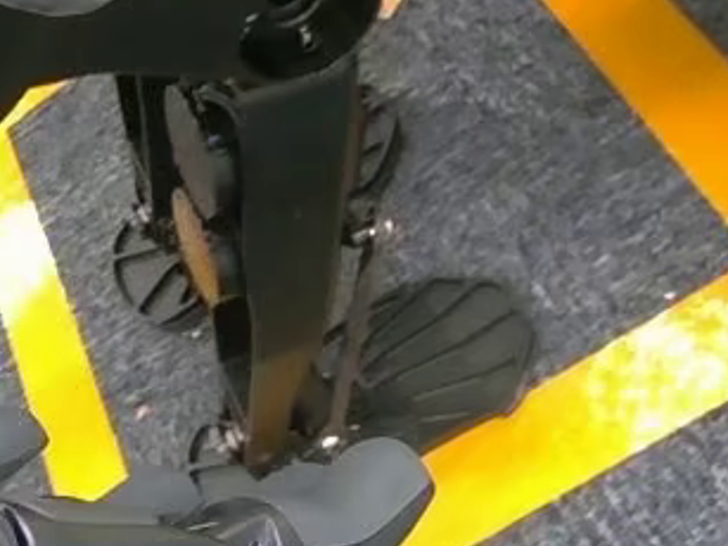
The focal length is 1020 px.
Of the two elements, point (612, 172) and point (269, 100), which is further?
point (612, 172)

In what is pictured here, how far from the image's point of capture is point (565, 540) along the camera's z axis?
0.629 metres

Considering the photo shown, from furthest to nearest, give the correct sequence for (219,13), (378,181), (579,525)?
(378,181), (579,525), (219,13)

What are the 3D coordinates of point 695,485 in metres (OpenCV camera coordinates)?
(0.177, 0.116, 0.619)

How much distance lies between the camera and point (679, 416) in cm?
63.7

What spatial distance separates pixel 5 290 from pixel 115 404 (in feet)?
0.552

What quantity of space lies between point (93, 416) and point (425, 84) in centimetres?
35.7

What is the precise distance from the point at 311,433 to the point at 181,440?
153 mm

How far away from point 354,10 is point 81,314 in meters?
0.531

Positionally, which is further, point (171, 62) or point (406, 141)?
point (406, 141)

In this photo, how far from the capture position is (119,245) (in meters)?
0.805

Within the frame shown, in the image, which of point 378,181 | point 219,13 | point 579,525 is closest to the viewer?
point 219,13

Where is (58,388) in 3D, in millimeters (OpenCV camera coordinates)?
(-243, 93, 791)

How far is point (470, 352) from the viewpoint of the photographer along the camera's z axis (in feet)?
2.214

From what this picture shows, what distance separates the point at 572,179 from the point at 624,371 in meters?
0.136

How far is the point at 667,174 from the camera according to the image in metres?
0.697

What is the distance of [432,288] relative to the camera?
0.705m

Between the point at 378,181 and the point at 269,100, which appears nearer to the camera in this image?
the point at 269,100

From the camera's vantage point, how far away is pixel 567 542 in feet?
2.063

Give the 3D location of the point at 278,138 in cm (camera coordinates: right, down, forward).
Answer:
(-3.3, -5.0, 38.5)

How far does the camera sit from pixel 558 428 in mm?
655

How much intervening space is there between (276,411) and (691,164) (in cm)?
31.3

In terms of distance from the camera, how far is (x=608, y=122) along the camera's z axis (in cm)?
72.6
